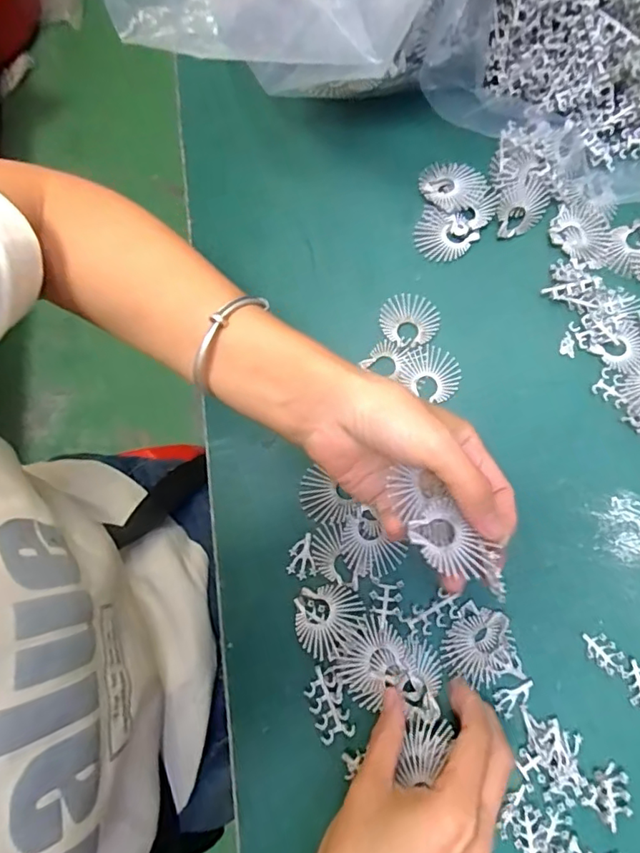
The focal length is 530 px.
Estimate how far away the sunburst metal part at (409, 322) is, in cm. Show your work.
Endpoints: (378, 322), (440, 322)
True size ≈ 4.2 cm
Apparent size = 440 − 378 = 62 px
Distance = focal length × true size / apparent size = 530 × 4.2 / 62 = 35.9 cm
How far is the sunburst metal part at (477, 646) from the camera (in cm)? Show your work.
Endpoints: (482, 607), (482, 689)
True size ≈ 4.9 cm
Apparent size = 689 − 607 = 82 px
Distance = focal length × true size / apparent size = 530 × 4.9 / 82 = 31.7 cm
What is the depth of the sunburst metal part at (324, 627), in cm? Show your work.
Endpoints: (327, 583), (327, 661)
True size ≈ 4.7 cm
Apparent size = 661 − 583 = 78 px
Distance = focal length × true size / apparent size = 530 × 4.7 / 78 = 31.9 cm
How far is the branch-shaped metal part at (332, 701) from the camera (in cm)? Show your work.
Endpoints: (316, 666), (337, 737)
True size ≈ 4.3 cm
Apparent size = √((337 − 316)² + (737 − 666)²) = 74 px
Distance = focal length × true size / apparent size = 530 × 4.3 / 74 = 30.8 cm
